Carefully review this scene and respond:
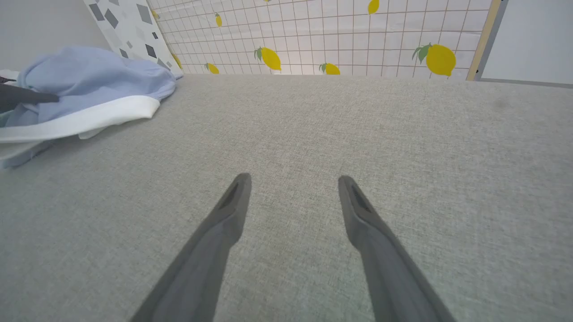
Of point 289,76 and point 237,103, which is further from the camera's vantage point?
point 289,76

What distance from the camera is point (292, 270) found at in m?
0.12

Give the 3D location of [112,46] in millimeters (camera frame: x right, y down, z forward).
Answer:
(-1051, -682, 1279)

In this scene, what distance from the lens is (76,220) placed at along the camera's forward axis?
176 mm

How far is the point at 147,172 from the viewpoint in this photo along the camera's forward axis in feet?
0.67

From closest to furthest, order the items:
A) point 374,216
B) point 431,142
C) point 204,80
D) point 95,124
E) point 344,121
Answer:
point 374,216 < point 431,142 < point 344,121 < point 95,124 < point 204,80

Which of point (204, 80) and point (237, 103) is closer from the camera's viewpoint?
point (237, 103)

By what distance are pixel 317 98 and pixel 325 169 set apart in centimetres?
11.8

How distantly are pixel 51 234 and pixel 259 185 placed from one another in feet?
0.58

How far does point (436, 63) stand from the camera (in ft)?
2.12

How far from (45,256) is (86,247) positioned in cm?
3.7

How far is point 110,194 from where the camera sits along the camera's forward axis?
7.50 inches

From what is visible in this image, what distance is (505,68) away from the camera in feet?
2.36

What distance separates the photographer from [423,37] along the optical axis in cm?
62.0

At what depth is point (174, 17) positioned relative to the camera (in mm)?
952

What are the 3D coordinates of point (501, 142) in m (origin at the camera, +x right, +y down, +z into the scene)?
(0.158, -0.012, 0.157)

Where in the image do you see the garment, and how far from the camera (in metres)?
(94, 76), 0.293 metres

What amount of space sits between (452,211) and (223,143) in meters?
0.18
